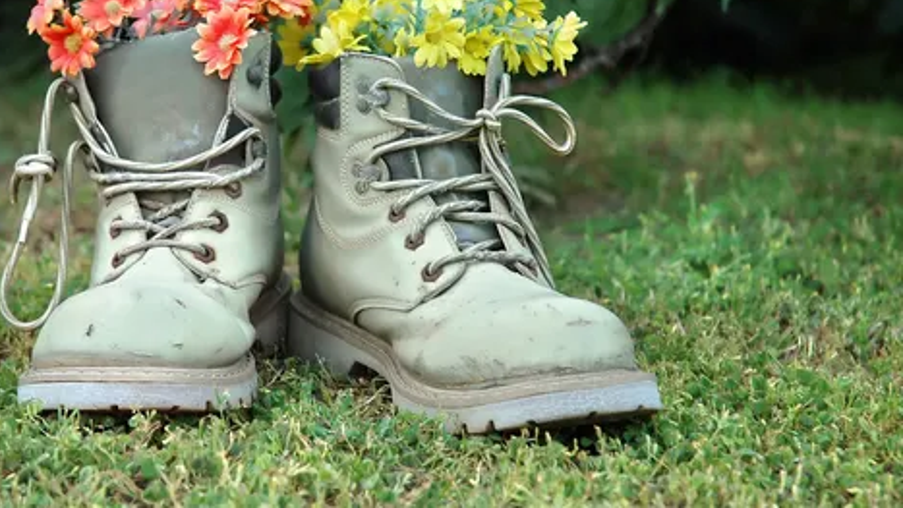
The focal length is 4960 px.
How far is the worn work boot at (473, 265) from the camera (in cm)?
261.8
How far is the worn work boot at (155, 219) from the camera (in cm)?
263.4
